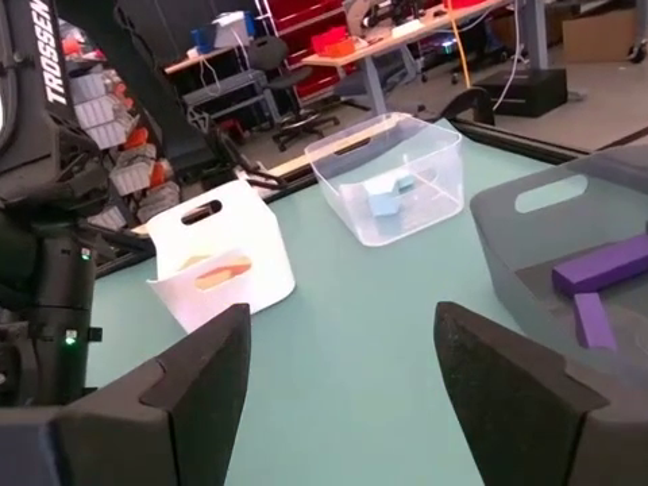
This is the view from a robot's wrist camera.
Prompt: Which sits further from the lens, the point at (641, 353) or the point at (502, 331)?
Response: The point at (641, 353)

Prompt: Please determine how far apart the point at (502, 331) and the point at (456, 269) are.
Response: 0.33 metres

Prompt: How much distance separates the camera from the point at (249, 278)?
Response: 0.42 metres

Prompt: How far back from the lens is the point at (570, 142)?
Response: 2.36 metres

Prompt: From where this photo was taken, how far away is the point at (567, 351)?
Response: 0.25 metres

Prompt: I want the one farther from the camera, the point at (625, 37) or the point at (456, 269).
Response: The point at (625, 37)

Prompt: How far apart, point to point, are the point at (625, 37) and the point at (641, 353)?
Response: 3.56 metres

